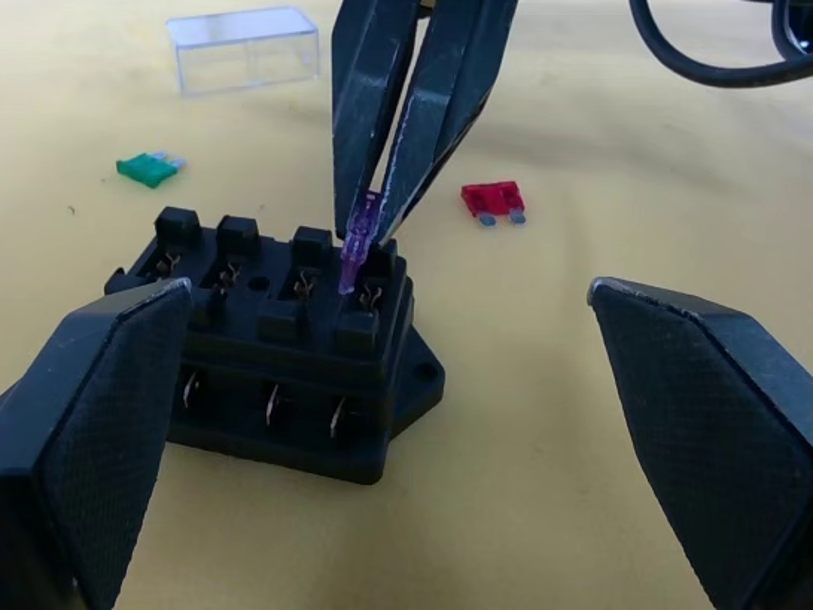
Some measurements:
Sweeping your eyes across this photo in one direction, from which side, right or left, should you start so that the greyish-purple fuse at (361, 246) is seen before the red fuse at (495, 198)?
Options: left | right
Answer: left
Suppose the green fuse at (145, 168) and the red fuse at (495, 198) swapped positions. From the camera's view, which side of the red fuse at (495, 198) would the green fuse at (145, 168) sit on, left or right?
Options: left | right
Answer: right
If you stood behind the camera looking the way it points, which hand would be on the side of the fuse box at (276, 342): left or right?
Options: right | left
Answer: left
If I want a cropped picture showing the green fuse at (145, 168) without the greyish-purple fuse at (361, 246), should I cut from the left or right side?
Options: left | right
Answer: right
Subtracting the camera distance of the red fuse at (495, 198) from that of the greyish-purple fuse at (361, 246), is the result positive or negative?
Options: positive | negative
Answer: negative
